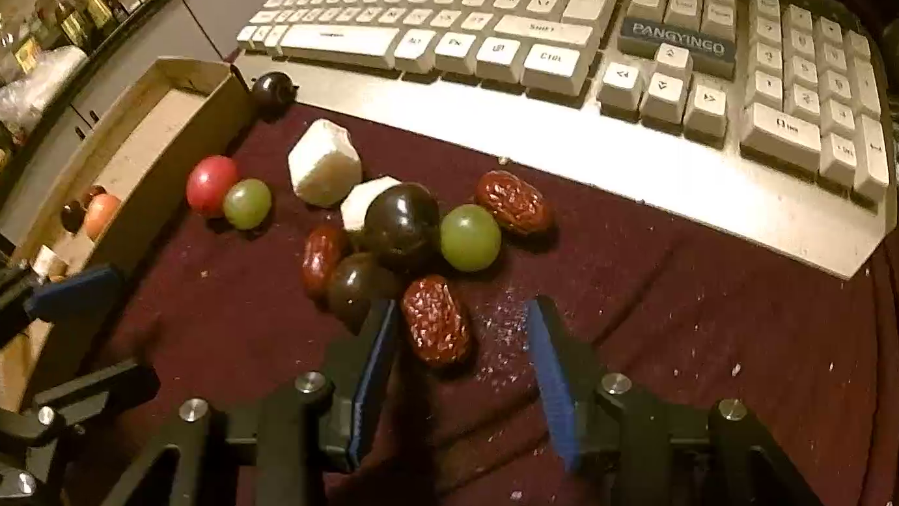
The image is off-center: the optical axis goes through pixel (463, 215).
where is the date relative to the camera? answer as x, y, z in inches, using x right, y down, z forward. -> -0.3, 1.3, 4.6
